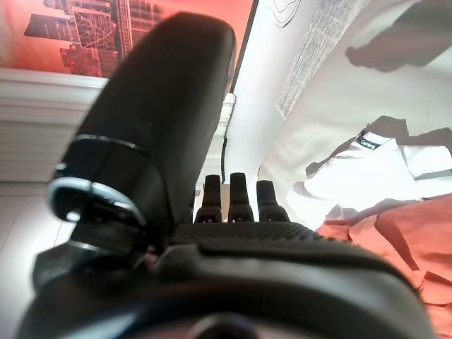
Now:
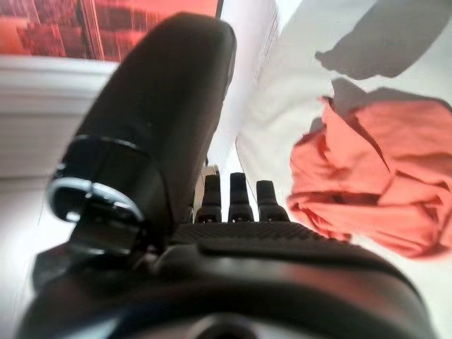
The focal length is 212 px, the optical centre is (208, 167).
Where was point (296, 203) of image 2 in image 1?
hidden
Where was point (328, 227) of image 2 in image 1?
hidden
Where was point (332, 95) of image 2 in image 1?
hidden
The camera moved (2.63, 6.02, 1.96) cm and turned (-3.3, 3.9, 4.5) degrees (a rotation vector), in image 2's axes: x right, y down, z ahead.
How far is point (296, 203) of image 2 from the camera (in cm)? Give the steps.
Match in image 1: hidden, so can't triangulate
Depth by eye ≈ 33.3 cm
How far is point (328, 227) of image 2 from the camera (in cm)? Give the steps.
Match in image 1: hidden, so can't triangulate
Depth by eye ≈ 31.2 cm
